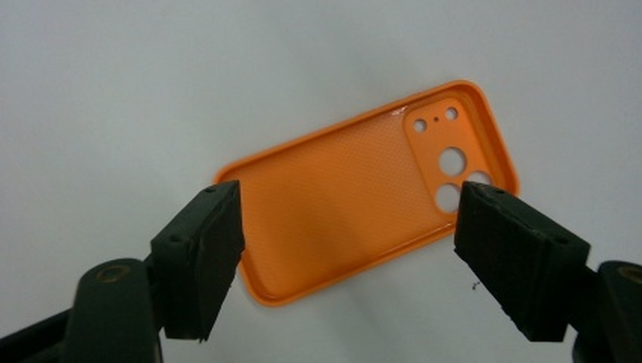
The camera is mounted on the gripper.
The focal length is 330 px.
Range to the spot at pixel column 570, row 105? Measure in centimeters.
Roughly 19.7 centimeters.
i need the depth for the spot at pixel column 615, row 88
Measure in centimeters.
Roughly 20.1 centimeters.
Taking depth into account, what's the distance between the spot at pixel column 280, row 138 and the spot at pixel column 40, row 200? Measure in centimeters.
Roughly 12.3 centimeters.
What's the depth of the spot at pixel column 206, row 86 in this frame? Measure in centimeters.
Roughly 17.5 centimeters.
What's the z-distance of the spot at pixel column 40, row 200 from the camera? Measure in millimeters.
Roughly 162 millimeters.
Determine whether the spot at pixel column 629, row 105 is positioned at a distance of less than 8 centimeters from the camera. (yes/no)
No.
